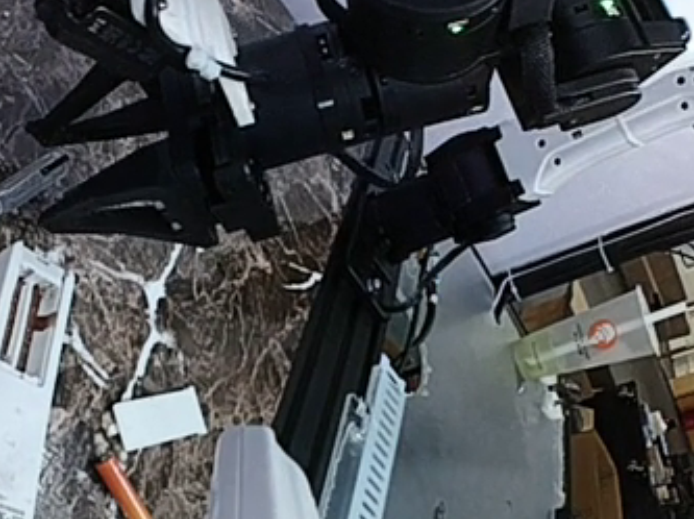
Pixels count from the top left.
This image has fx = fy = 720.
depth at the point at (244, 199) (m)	0.282
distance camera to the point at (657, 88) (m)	0.479
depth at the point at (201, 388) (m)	0.383
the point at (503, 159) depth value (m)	0.569
